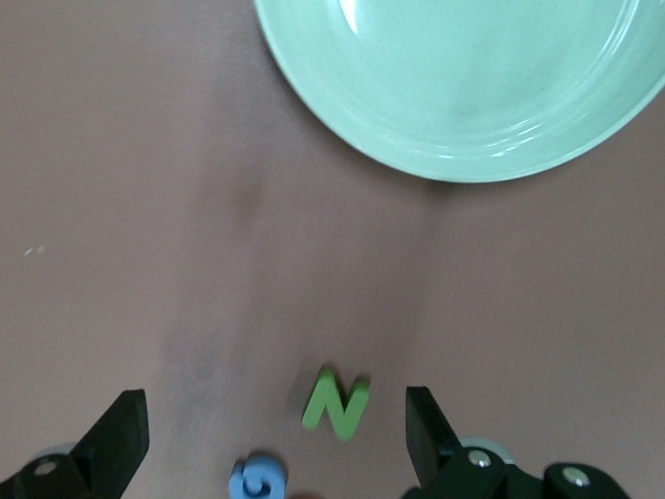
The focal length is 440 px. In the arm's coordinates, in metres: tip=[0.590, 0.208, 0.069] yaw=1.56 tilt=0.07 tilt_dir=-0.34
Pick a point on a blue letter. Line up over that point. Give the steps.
Blue letter: pixel (259, 479)
Going straight down, the gripper lands at: (287, 321)
Error right in the picture ≈ -0.018 m
Error up in the picture ≈ -0.092 m
Picture right, in the arm's axes = (cos(yaw), sin(yaw)) = (cos(1.56), sin(1.56)) = (0.011, 1.000)
Picture up, in the arm's axes = (-sin(yaw), cos(yaw)) = (-1.000, 0.011)
Move = error right × picture right + error up × picture up = -0.018 × (0.011, 1.000) + (-0.092) × (-1.000, 0.011) = (0.092, -0.019) m
New position = tip + move = (0.590, 0.208) + (0.092, -0.019) = (0.682, 0.189) m
Length of the move = √(0.092² + (-0.019)²) = 0.094 m
Lined up to begin with (within 0.02 m)? 0.094 ≥ 0.02, so no
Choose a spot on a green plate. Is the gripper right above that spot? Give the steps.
Green plate: pixel (450, 65)
Going straight down, the gripper lands at: (287, 321)
Error right in the picture ≈ 0.081 m
Error up in the picture ≈ 0.131 m
Picture right, in the arm's axes = (cos(yaw), sin(yaw)) = (cos(1.56), sin(1.56)) = (0.011, 1.000)
Picture up, in the arm's axes = (-sin(yaw), cos(yaw)) = (-1.000, 0.011)
Move = error right × picture right + error up × picture up = 0.081 × (0.011, 1.000) + 0.131 × (-1.000, 0.011) = (-0.130, 0.082) m
New position = tip + move = (0.590, 0.208) + (-0.130, 0.082) = (0.460, 0.290) m
Length of the move = √((-0.130)² + 0.082²) = 0.154 m
Lined up (within 0.02 m)? 0.154 ≥ 0.02, so no
